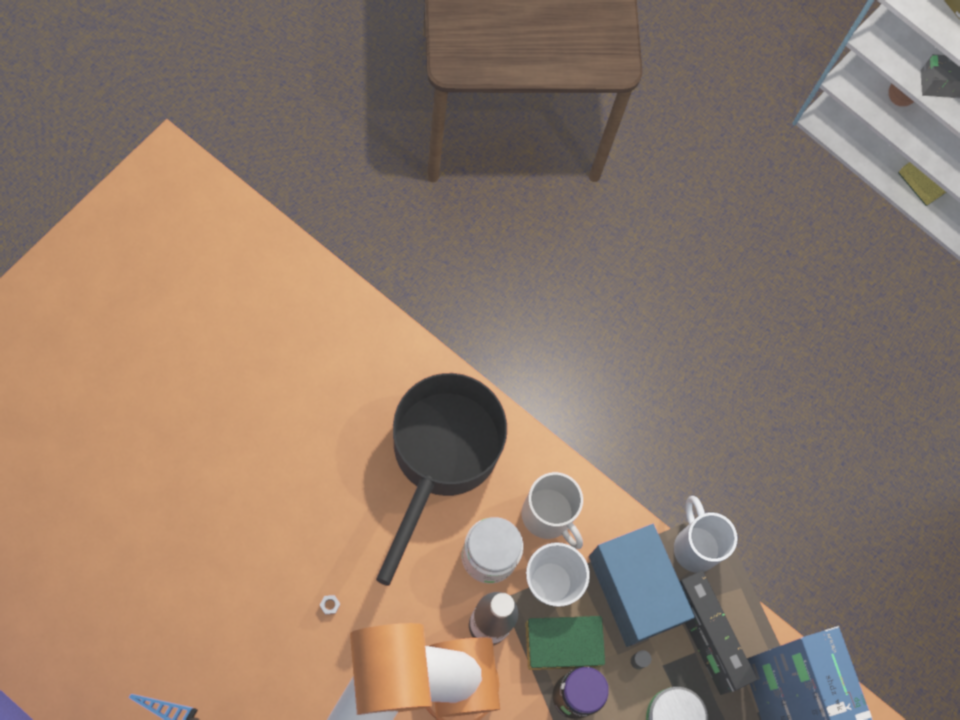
- How far from the camera would you say the box at pixel (715, 637) is (feet)?
= 6.4
- From this vantage point, how far off is the cylinder at pixel (640, 660) (feet)?
= 6.5
- camera to the surface at (41, 189) distance pls
Answer in feet.
= 10.1
- depth of the jar at pixel (492, 550)
Answer in feet.
= 6.4
- the camera and the cup at pixel (557, 574) less than 20 feet apart? (Y/N)
= Y
- distance from the cylinder at pixel (640, 660) to the cup at pixel (557, 574) (feet)?
= 0.6
- what is distance of the surface at (536, 498) to the camera
Answer in feet.
= 6.8
